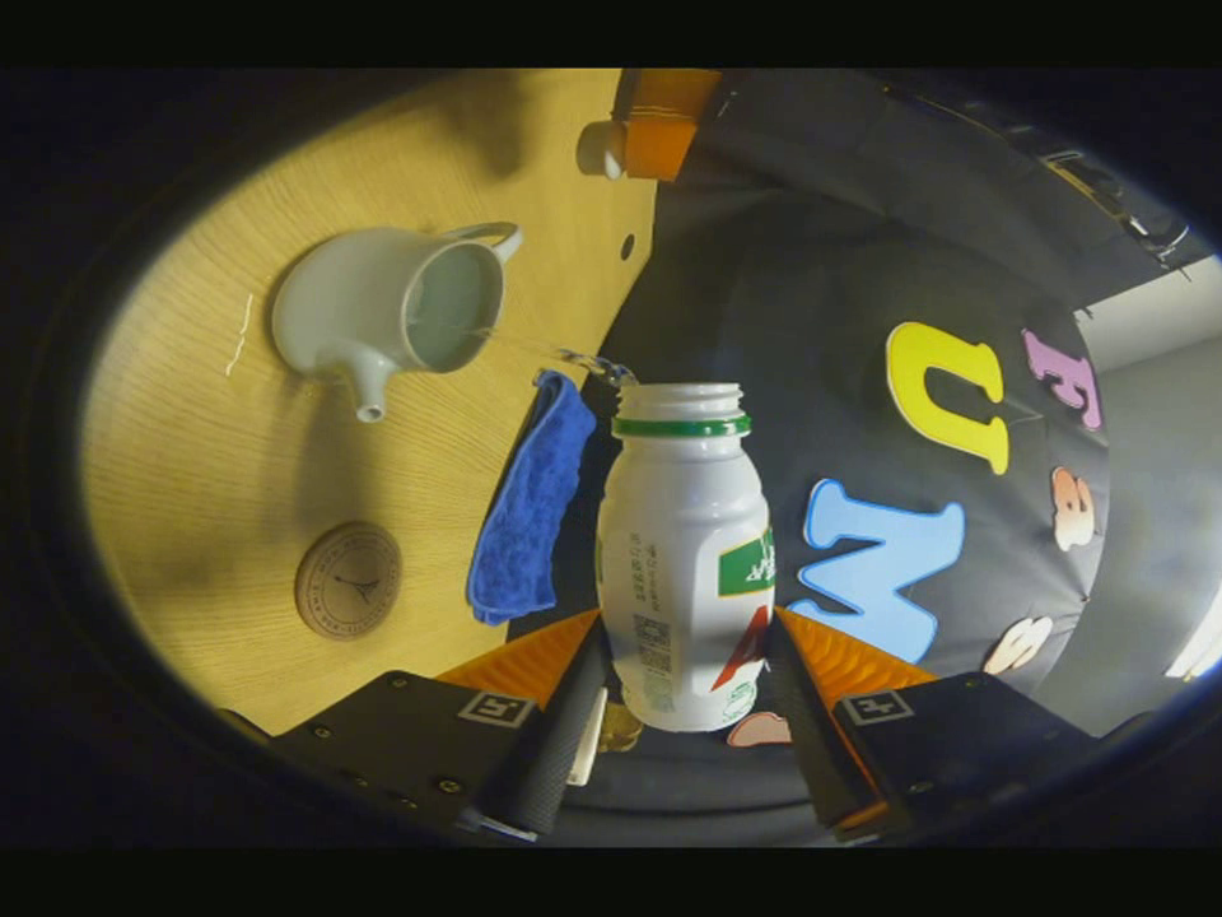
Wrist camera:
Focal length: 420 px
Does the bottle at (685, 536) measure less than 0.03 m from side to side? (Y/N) N
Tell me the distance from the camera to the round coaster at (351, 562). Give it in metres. ~0.164 m
